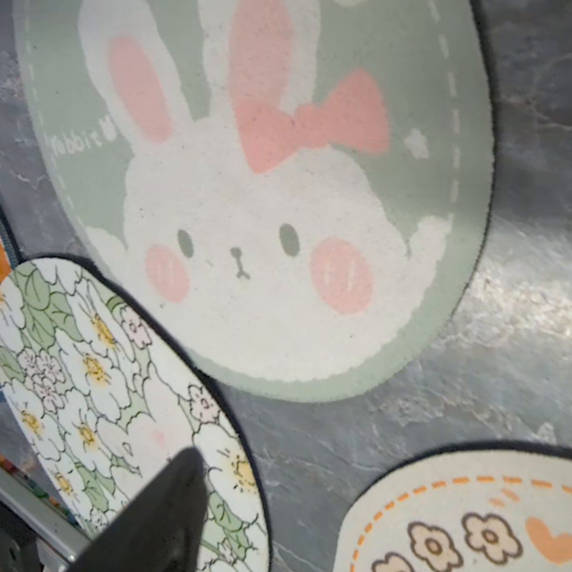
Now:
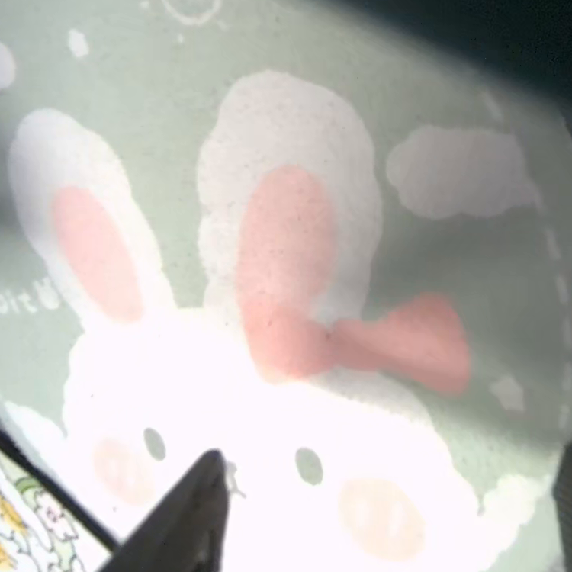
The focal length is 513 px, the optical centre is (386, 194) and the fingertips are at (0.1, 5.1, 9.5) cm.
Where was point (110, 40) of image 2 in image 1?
out of view
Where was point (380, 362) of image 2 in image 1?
[329, 137]
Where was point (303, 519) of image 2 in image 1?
[289, 289]
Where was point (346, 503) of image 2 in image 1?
[316, 267]
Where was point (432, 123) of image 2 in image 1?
out of view
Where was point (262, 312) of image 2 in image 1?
[248, 111]
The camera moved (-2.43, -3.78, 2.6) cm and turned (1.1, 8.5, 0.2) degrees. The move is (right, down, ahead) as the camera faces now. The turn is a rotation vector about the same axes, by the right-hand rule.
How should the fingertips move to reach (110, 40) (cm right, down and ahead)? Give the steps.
Match in image 1: out of view, so can't triangulate
Estimated depth ≈ 10.2 cm
Right of the camera ≈ -5.5 cm
Down from the camera ≈ -2.9 cm
From the fingertips = (right, down, depth) - fingertips = (-5.5, -2.9, 10.2) - (0.1, 5.1, 9.5) = (-5.6, -8.0, 0.7) cm
Is that point where the fingertips would close? no
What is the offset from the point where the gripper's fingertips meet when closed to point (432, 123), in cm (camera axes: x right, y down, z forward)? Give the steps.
Match in image 1: out of view, so can't triangulate
Estimated depth ≈ 8.6 cm
Right of the camera = (x - centre x) × depth / focal length = (432 - 386) × 8.6 / 513 = 0.8 cm
Down from the camera = (y - centre y) × depth / focal length = (123 - 194) × 8.6 / 513 = -1.2 cm
From the fingertips = (right, down, depth) - fingertips = (0.8, -1.2, 8.6) - (0.1, 5.1, 9.5) = (0.7, -6.3, -0.9) cm
Is that point where the fingertips would close? no
